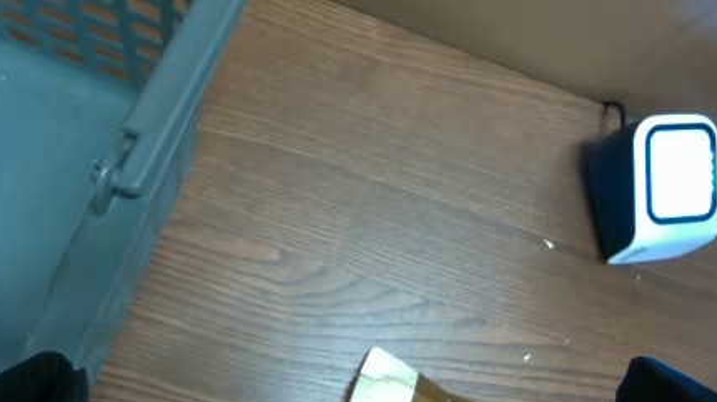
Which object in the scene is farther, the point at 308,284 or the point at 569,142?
the point at 569,142

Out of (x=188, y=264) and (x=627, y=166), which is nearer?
(x=188, y=264)

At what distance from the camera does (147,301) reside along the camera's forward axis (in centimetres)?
41.4

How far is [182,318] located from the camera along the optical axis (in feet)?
1.36

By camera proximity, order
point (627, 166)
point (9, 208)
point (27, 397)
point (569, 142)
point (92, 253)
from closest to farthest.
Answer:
point (27, 397) < point (92, 253) < point (9, 208) < point (627, 166) < point (569, 142)

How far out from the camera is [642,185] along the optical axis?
18.28 inches

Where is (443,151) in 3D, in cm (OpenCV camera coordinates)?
(7.9, -4.6, 51.2)

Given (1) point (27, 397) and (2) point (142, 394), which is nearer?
(1) point (27, 397)

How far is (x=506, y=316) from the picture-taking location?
0.48 m

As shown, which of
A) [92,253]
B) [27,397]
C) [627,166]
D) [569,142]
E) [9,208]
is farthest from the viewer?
[569,142]

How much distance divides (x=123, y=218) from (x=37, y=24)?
272mm

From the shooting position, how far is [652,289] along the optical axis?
521 mm

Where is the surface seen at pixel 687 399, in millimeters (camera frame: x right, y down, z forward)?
(47, 28, 78)

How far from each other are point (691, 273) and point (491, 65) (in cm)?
28.2

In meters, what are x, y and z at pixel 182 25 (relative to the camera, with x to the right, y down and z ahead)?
(-0.063, -0.062, 0.188)

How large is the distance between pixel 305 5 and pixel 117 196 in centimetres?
38.7

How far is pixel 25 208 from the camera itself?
0.40m

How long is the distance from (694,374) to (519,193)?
228mm

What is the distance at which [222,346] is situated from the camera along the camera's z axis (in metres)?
0.42

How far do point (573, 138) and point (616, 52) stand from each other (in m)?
0.09

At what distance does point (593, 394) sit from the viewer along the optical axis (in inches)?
18.75

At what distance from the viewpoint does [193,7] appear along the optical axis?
0.630 ft

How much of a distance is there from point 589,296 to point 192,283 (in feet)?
1.16
